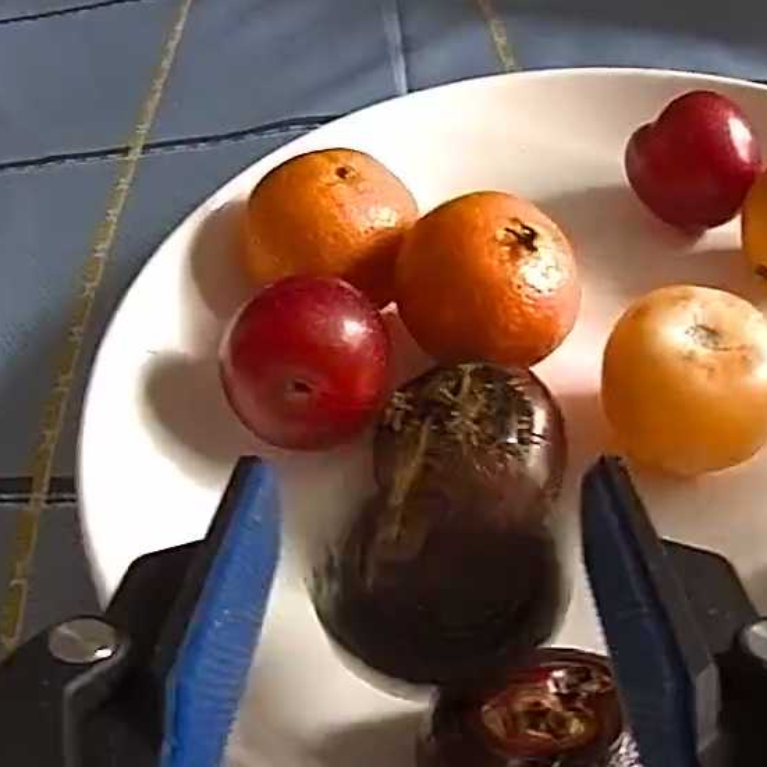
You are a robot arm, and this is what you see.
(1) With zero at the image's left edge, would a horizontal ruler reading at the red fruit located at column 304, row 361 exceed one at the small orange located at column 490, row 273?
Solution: no
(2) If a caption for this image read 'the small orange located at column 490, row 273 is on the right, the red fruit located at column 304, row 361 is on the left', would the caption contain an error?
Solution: no
